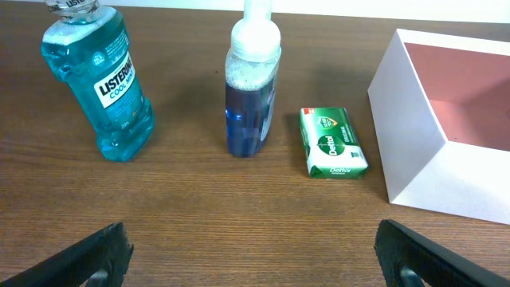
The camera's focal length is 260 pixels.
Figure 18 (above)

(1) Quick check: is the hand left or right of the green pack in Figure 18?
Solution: left
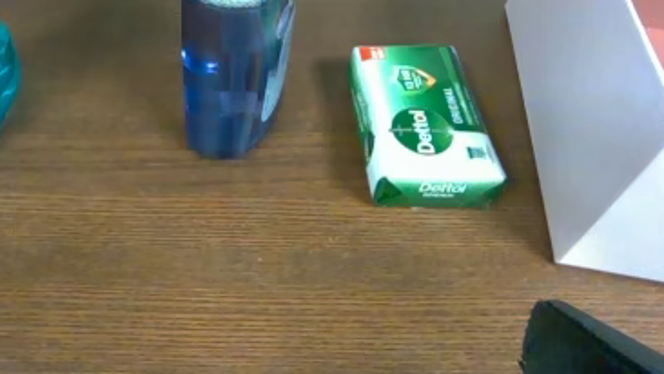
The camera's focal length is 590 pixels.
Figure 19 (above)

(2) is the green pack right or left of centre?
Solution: right
